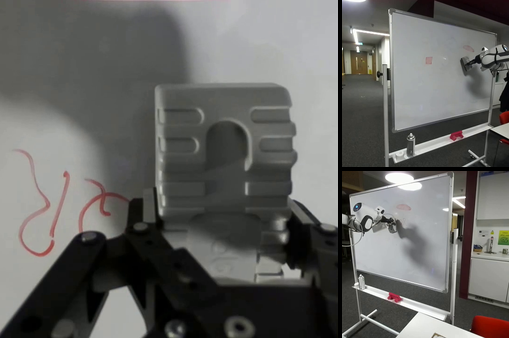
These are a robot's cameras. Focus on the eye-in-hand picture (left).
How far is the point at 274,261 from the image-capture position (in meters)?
0.148

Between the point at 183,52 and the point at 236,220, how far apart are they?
5.03 inches

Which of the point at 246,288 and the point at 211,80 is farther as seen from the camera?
the point at 211,80

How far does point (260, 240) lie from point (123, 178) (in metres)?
0.115

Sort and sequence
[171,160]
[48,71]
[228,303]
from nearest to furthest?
1. [228,303]
2. [171,160]
3. [48,71]

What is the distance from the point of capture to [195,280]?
9.2 cm

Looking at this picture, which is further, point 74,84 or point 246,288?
point 74,84

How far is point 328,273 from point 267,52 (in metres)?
0.169

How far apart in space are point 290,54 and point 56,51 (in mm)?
153

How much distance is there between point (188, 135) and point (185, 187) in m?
0.021

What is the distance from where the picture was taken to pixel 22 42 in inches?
8.21

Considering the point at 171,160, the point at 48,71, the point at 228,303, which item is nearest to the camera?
the point at 228,303

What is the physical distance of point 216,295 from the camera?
3.44 inches

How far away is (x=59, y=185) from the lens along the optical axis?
8.89 inches

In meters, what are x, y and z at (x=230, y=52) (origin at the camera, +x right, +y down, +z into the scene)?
(0.040, -0.077, 0.226)

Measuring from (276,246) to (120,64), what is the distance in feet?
0.476

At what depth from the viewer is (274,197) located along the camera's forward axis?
0.140 metres

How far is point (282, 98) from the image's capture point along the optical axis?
0.446ft

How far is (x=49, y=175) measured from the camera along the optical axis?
0.735ft

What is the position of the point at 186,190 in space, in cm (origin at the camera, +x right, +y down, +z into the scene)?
(0.7, 0.8, 13.6)

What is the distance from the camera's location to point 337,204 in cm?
26.0

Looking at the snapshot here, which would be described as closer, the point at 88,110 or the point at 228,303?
the point at 228,303

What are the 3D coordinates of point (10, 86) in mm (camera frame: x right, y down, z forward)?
(-100, -52, 212)
